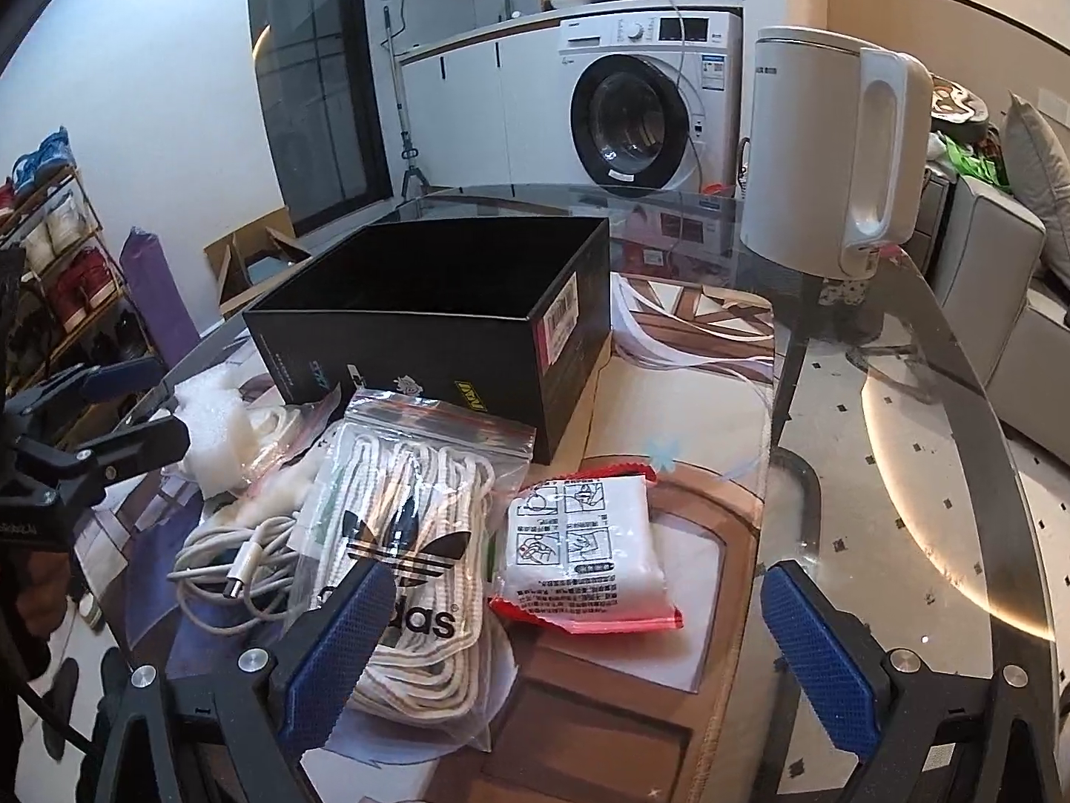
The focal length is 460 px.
1. Which is closest to the camera between the white electric kettle and the red-edged white packet?
red-edged white packet
2. gripper aperture needed for the red-edged white packet in centimeters? No need to be exact. Digits only.
5
